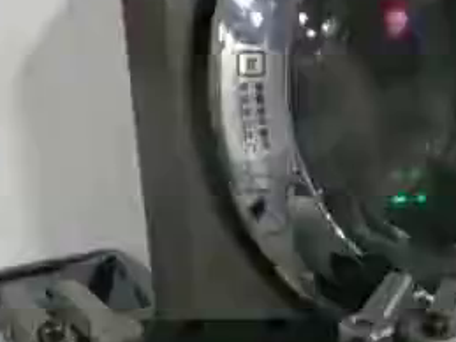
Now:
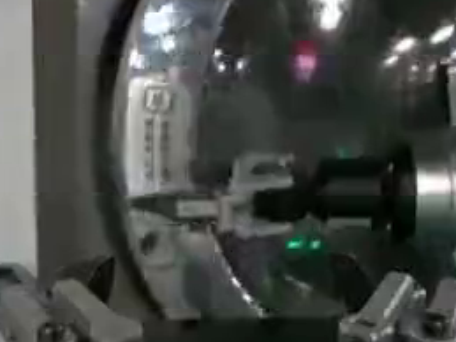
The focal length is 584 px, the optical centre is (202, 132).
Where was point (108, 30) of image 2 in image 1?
[195, 5]
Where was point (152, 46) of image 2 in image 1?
[239, 17]
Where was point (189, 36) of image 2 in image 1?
[273, 3]
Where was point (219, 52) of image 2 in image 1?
[303, 16]
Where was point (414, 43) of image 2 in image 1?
out of view
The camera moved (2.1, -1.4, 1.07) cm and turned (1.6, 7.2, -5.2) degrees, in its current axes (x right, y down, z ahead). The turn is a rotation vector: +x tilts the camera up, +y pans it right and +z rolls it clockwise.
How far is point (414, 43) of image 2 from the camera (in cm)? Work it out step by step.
In image 1: out of view, so can't triangulate
Depth ≈ 58.9 cm
